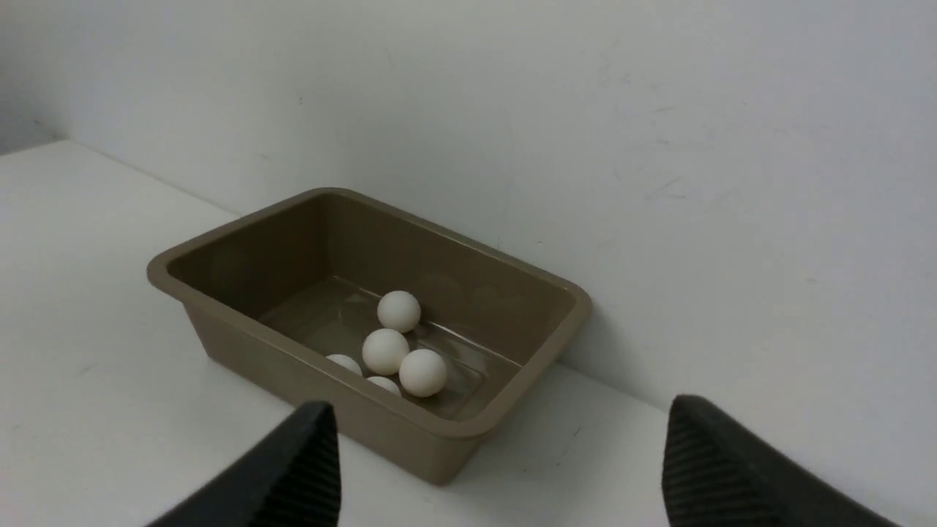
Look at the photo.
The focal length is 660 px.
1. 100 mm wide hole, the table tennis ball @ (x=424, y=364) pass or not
yep
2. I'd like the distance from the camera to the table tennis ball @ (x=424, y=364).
I'd say 551 mm.
